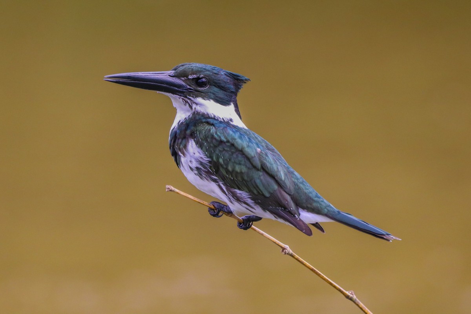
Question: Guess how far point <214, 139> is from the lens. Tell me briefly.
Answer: 58.7 centimetres or so.

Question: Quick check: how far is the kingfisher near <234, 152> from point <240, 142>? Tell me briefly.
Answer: That's roughly 1.1 centimetres.

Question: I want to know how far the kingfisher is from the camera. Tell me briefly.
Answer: Roughly 58.3 centimetres.

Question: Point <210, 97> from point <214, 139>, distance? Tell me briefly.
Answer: Somewhere around 3.5 centimetres.

